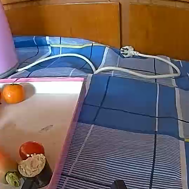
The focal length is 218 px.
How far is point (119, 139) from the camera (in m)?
0.297
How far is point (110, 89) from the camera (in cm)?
39.8
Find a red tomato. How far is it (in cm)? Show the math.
Location: (31, 149)
Opposite edges: (18, 152), (42, 146)
Size in pixels = √((42 − 18)² + (152 − 146)²) = 25 px
Actual size ≈ 3.0 cm
Depth = focal length × actual size ÷ size in pixels = 218 × 3.0 ÷ 25 = 26.2 cm
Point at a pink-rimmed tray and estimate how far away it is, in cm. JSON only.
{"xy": [74, 113], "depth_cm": 28.8}
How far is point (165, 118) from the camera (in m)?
0.330
